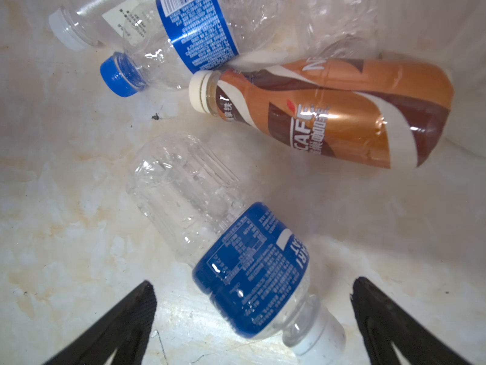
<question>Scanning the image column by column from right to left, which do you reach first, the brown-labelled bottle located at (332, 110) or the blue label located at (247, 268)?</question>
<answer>the brown-labelled bottle</answer>
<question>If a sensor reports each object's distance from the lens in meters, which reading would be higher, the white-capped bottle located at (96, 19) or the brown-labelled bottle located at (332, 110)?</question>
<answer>the white-capped bottle</answer>
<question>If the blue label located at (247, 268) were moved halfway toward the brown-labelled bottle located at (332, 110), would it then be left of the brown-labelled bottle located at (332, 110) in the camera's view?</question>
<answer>yes</answer>
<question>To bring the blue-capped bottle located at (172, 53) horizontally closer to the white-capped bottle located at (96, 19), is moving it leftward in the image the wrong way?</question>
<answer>no</answer>
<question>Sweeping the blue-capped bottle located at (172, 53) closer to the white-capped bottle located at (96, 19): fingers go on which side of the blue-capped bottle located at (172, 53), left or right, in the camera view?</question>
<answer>right</answer>
